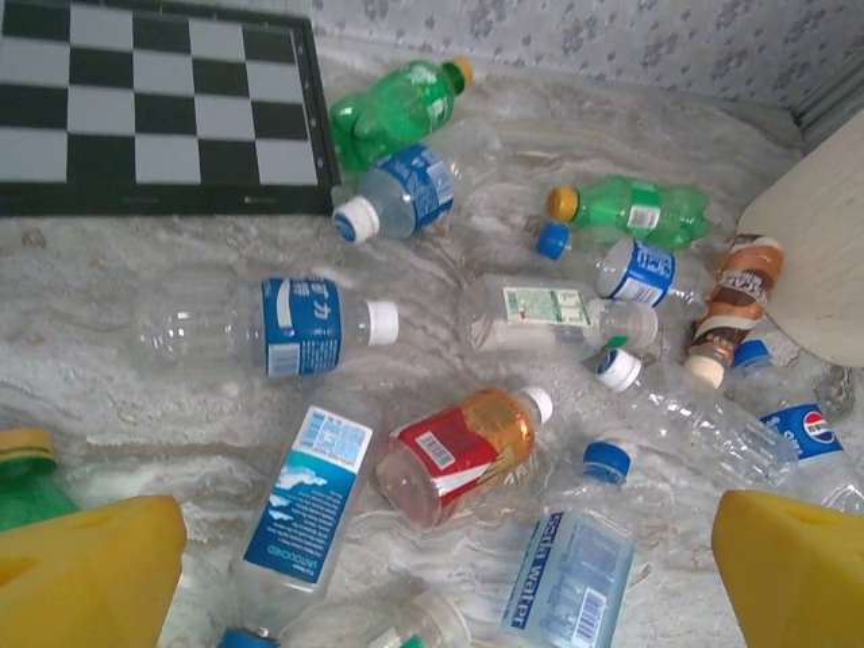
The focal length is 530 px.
> Which image half, right or left, should the arm drop a lid in so it shares a side with the orange cap located at (562, 203)?
right
> Which statement about distance from the camera is false: the blue-labelled bottle located at (571, 581) is nearer or the orange cap located at (562, 203) is nearer?
the orange cap is nearer
> In a camera coordinate system whose z axis points into the scene, would the orange cap located at (562, 203) sit at a lower z than the blue-labelled bottle located at (571, 581)?
no
> Pushing it away from the image centre, which direction does the orange cap located at (562, 203) go: left or right?
right
> Of the right or left border of the picture, which does the chessboard located at (154, 107) sit nearer to?
left
